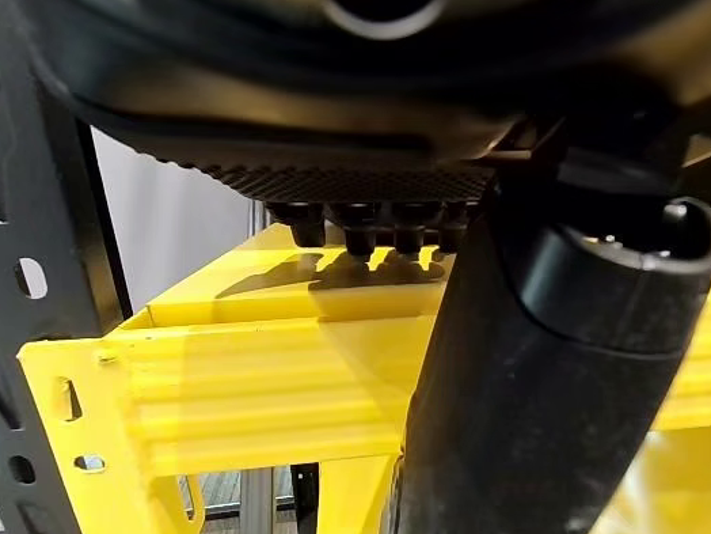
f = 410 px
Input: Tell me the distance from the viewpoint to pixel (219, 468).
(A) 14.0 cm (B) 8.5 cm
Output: (A)
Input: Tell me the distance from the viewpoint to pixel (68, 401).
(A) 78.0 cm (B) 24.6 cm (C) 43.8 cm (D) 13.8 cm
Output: (D)
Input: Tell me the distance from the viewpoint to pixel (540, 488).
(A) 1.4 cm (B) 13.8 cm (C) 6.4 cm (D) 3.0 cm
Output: (C)
